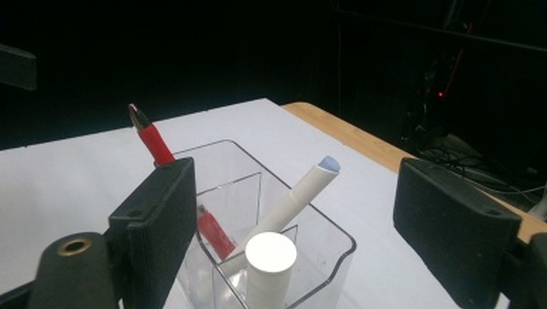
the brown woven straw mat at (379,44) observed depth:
not visible
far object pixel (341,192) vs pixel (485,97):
pixel (485,97)
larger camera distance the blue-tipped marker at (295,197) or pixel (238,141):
pixel (238,141)
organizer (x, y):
(326,261)
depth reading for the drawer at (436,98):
not found
